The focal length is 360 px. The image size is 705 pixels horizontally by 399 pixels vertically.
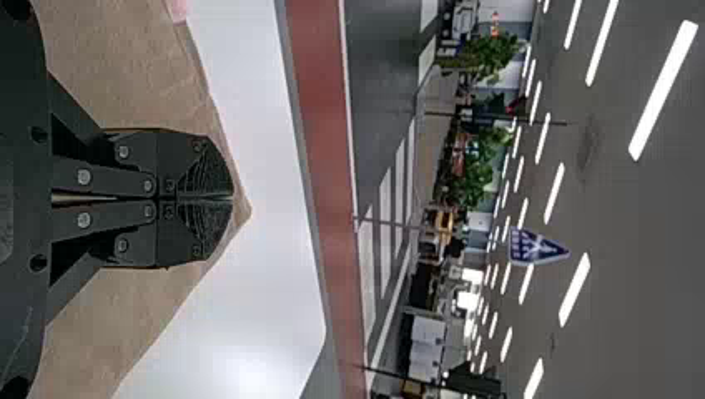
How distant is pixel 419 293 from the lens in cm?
900.7

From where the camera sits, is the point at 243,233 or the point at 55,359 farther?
the point at 243,233

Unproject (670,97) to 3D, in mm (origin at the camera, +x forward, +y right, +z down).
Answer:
(3120, 2785, -883)

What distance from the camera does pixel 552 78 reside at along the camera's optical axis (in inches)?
320.17

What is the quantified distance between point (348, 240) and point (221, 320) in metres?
3.294

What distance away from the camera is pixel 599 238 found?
4.267m

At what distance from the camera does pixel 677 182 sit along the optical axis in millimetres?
2871

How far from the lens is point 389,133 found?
4908mm

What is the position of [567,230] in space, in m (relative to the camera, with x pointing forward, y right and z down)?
(5.524, 3.322, 0.498)

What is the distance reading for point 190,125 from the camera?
384 millimetres

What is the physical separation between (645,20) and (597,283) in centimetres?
294.8

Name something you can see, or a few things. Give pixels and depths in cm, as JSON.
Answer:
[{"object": "towel", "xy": [107, 75], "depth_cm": 29.2}]

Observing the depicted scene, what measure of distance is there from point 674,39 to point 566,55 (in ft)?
14.904

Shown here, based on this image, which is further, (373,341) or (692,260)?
(373,341)

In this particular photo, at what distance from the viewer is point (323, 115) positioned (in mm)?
2738

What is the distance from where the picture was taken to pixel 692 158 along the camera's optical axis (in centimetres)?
271.7

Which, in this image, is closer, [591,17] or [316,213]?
[316,213]

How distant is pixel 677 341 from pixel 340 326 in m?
2.869
